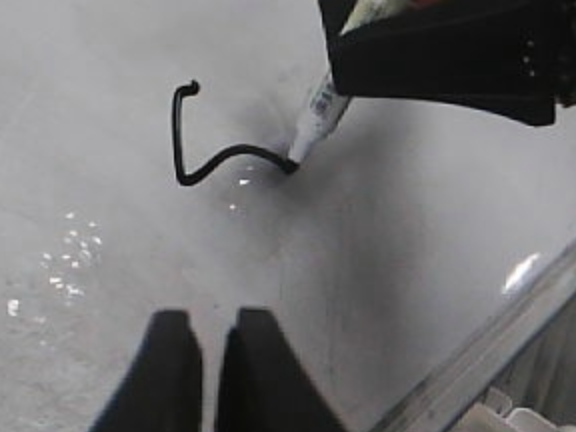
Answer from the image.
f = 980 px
Between point [351, 61] and point [113, 415], the one that comes first in depth is point [113, 415].
The image puts point [283, 7] at a depth of 15.7 in.
Looking through the camera, point [461, 143] is about 18.6 in away.
Measured in 3D, the distance from point [351, 61] to point [71, 199] is 4.0 in.
